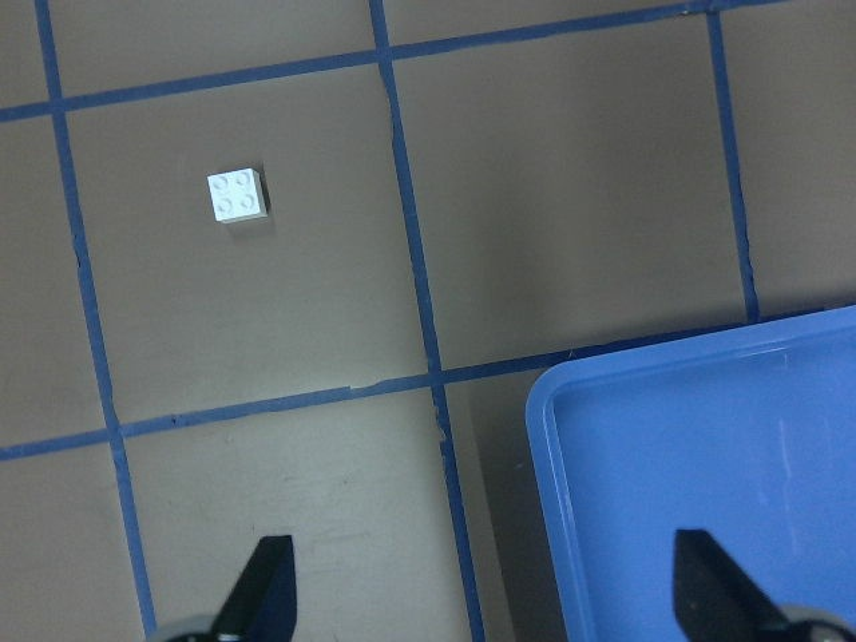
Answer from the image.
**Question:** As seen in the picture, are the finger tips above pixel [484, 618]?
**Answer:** yes

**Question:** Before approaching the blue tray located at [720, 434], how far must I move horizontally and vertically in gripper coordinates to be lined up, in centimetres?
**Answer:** 20.0 cm to the right / 5.9 cm down

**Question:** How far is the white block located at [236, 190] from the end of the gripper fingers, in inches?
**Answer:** 13.6 in

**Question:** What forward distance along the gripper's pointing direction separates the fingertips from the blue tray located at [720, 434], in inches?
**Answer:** 11.8 in

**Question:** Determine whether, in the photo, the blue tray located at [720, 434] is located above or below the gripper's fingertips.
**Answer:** above

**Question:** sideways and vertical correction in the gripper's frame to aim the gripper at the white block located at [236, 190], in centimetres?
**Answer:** 15.1 cm to the left / 11.9 cm up

